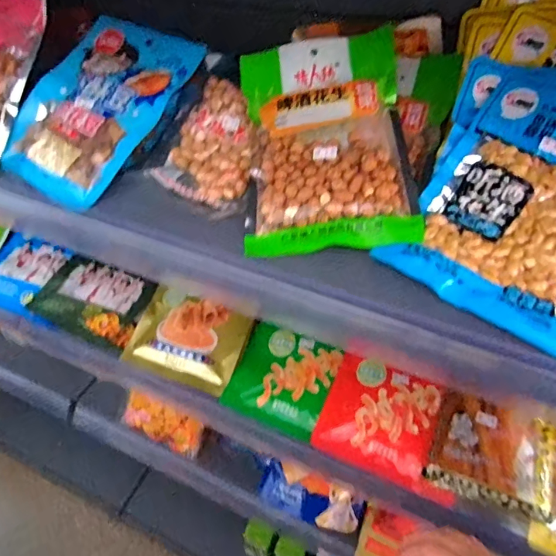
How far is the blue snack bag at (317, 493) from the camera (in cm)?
73.1
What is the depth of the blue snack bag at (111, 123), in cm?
51.4
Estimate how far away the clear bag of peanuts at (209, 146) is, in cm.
50.0
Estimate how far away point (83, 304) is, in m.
0.683
